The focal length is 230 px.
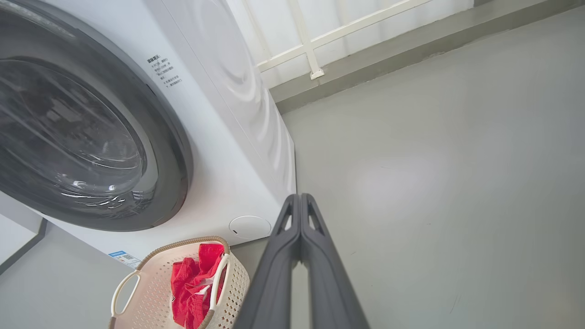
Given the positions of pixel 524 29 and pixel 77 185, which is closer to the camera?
pixel 77 185

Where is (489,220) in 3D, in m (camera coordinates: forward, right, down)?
(0.463, 0.424, 0.079)

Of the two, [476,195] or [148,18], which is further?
[476,195]

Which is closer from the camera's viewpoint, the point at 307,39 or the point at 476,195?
the point at 476,195

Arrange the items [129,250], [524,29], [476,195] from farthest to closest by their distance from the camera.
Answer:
1. [524,29]
2. [129,250]
3. [476,195]

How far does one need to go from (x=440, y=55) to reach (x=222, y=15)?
3.320 ft

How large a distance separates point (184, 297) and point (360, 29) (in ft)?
4.646

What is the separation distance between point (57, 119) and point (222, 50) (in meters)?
0.353

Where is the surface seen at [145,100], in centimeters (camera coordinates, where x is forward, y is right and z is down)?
(34.0, -22.5, -12.8)

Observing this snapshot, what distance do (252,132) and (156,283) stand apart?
0.495m

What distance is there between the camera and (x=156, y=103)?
349 mm

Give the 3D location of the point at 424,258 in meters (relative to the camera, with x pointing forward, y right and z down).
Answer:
(0.465, 0.280, 0.160)

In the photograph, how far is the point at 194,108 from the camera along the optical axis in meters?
0.377

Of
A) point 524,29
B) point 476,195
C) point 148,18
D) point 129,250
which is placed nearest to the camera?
point 148,18

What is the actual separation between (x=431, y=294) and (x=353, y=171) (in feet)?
1.345

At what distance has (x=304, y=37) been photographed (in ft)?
3.635

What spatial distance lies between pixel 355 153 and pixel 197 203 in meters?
0.541

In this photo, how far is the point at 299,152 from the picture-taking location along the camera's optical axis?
0.938 meters

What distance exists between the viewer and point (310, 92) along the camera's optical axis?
1.173 meters

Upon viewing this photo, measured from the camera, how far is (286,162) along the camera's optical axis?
0.729 m

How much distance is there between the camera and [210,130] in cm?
40.4

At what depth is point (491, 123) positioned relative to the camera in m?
0.638

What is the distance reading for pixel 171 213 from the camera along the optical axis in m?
0.502
